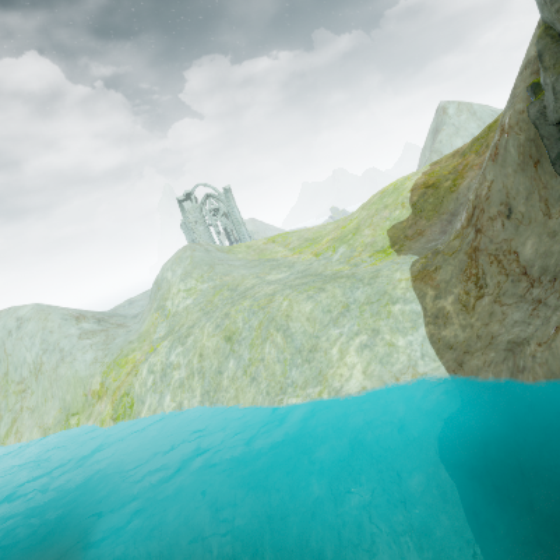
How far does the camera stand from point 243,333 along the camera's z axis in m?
23.4

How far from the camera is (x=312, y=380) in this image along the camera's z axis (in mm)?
19082

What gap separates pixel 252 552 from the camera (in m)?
16.6

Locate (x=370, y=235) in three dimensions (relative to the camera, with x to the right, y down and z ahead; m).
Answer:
(5.98, -2.86, 28.49)

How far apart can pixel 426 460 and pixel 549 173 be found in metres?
11.4

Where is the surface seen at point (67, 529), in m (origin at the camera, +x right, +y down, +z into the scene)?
(-11.04, 13.26, 24.83)

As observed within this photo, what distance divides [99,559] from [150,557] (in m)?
3.11

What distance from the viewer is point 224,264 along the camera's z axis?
33.7m

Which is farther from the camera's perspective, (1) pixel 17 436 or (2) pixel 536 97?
(1) pixel 17 436

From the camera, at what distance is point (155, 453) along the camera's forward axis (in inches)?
941

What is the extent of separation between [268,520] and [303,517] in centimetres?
168

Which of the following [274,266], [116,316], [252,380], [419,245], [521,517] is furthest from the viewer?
[116,316]

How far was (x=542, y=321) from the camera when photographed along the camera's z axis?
43.7ft

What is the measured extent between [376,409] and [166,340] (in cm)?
1598

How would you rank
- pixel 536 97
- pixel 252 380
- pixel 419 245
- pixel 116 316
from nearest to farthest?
pixel 536 97, pixel 252 380, pixel 419 245, pixel 116 316

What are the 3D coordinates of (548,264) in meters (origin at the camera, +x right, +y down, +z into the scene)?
(9.35, -0.53, 14.56)

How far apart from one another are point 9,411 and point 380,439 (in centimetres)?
2973

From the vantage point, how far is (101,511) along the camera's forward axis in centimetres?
2296

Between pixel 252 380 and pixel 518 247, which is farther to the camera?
pixel 252 380

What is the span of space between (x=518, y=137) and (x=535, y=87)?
184 cm

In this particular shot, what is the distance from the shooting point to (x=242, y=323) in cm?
2395

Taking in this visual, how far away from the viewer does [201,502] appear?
1893cm

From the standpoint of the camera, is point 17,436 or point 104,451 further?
point 17,436
